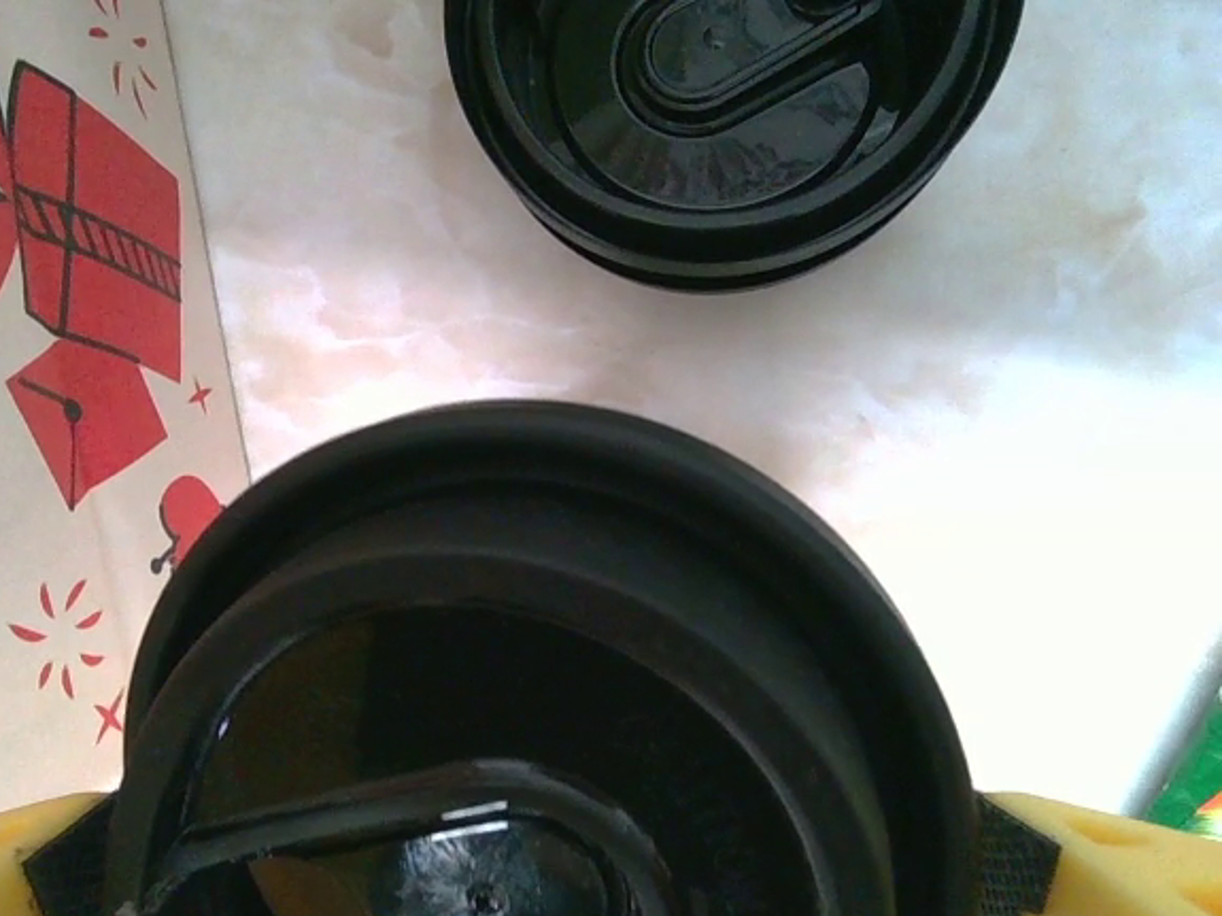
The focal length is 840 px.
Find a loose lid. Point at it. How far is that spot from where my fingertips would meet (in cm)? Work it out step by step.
Where the fingertips would meet: pixel (548, 835), depth ≈ 9.3 cm
Loose lid: pixel (734, 109), depth ≈ 14.8 cm
Ahead = object depth - fingertip depth = 14.8 - 9.3 = 5.5 cm
Right of the fingertips ≈ 3.4 cm
Down from the fingertips ≈ -10.8 cm
Total distance = √(ahead² + right² + down²) = √(5.5² + 3.4² + (-10.8)²) = 12.6 cm
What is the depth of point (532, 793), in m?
0.08
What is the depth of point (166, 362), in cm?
17.6
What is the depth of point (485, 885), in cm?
8.6
